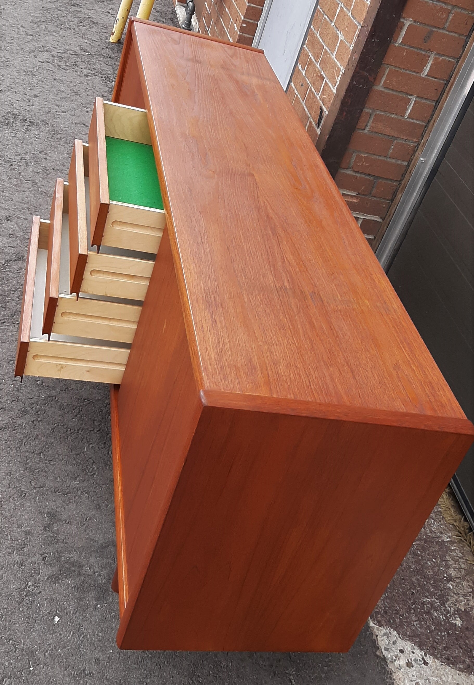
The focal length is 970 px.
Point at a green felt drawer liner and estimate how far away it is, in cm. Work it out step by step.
Location: (132, 173)
Edges: (114, 137), (150, 207)
Size in pixels = sqrt((150 - 114)^2 + (207 - 137)^2) = 79 px
Physical size ≈ 22.0 cm
Distance from the camera = focal length * physical size / size in pixels = 970 * 22.0 / 79 = 270.1 cm
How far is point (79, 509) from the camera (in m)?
2.755
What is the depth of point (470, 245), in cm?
310.4
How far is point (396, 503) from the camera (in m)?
2.145
